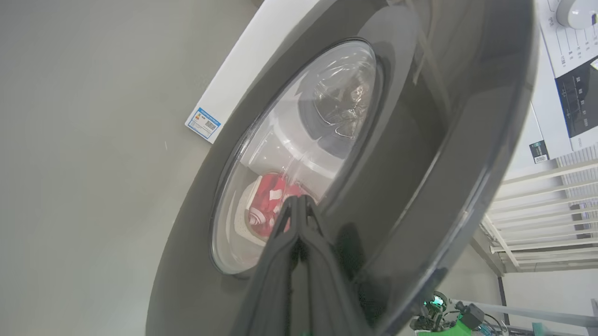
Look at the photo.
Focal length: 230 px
The distance between the lens and pixel (x=164, y=231) is 61.0cm.
As far as I can tell, pixel (x=173, y=213) is 63.8cm from the camera.
Pixel (x=247, y=66) is at a depth of 46.3cm.
As far as I can tell, pixel (x=180, y=193) is 67.0cm from the camera.
Pixel (x=288, y=16) is at a depth of 39.9cm.
Pixel (x=164, y=231) lies at a distance from pixel (x=288, y=16) of about 59.8cm.
Pixel (x=173, y=213) lies at a distance from pixel (x=180, y=193) of about 6.4cm.
The z-distance from the camera to pixel (x=146, y=286) is 53.9cm.
